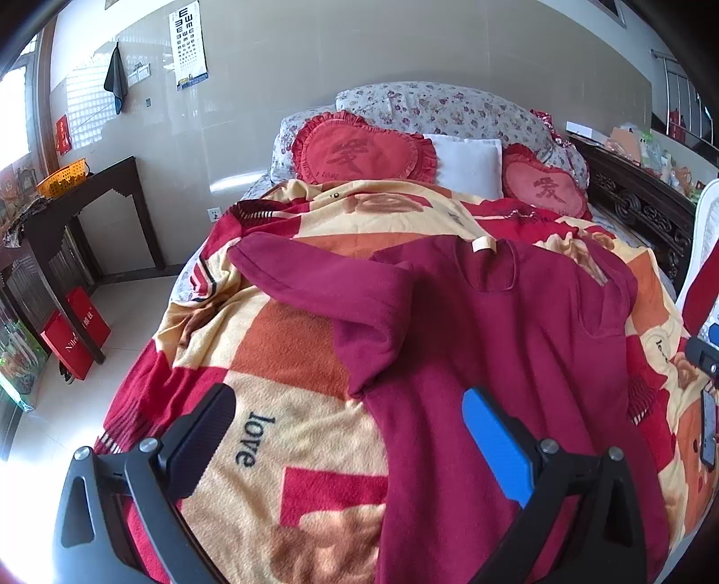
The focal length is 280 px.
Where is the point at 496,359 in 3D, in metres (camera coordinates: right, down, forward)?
(0.148, 0.052, 0.241)

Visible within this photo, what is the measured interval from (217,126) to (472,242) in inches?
51.43

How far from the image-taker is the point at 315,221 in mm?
446

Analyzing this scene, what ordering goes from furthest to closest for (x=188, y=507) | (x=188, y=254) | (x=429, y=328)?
(x=188, y=254) → (x=429, y=328) → (x=188, y=507)

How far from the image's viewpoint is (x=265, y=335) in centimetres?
28.1

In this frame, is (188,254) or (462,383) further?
(188,254)

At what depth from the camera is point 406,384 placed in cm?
23.5

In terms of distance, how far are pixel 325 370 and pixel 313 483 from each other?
0.364 feet

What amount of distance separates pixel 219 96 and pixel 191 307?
122.0 centimetres

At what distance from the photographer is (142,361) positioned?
0.28 meters

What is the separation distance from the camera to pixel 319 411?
0.24 m

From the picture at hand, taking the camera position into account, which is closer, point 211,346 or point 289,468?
point 289,468

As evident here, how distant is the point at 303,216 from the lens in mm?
455

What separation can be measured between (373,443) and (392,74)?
1.31 m

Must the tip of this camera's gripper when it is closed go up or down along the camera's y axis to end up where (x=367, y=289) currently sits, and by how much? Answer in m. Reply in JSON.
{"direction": "up", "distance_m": 0.050}

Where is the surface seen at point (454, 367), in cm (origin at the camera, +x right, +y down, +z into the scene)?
(10.1, 5.7, 23.9)

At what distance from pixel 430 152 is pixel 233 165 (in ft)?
3.15

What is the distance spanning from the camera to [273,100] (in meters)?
0.95

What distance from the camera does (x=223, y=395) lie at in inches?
3.74

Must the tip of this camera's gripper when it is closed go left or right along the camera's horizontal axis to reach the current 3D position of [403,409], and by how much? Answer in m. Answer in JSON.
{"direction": "right", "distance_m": 0.048}

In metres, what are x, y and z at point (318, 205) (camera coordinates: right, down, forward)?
(-0.053, -0.187, 0.484)

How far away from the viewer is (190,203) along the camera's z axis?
4.192ft

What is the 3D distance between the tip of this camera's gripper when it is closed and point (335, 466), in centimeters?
11.8

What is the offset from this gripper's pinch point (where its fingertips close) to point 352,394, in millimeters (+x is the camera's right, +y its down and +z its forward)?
(5, 46, 115)

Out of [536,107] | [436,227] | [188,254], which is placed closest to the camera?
[436,227]

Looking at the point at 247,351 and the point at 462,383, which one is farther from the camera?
the point at 247,351

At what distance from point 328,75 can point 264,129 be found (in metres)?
0.39
